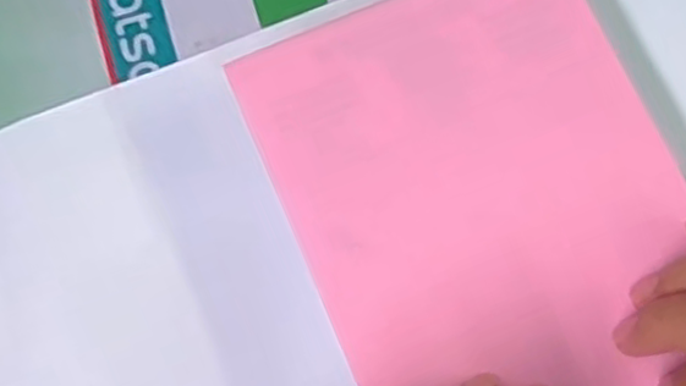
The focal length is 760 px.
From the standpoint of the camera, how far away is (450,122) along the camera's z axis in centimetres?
28.3

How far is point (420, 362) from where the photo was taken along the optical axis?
25.6 cm

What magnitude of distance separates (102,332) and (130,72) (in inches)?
4.70

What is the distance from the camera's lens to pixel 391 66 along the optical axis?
0.968 feet

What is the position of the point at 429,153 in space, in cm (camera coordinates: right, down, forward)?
(3.3, -1.4, 28.0)

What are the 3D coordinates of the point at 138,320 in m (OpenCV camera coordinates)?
(-0.080, 0.054, 0.337)

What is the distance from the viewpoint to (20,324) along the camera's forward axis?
34.5cm

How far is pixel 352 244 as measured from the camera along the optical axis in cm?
27.2

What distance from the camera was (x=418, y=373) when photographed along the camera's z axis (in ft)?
0.835

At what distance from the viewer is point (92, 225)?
354 millimetres

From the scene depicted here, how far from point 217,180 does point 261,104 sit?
62mm

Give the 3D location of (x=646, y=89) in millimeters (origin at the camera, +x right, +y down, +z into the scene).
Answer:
(139, -48, 331)

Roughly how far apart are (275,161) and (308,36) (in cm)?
5.6

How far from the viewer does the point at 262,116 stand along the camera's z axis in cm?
29.8

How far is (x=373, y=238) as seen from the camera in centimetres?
27.2
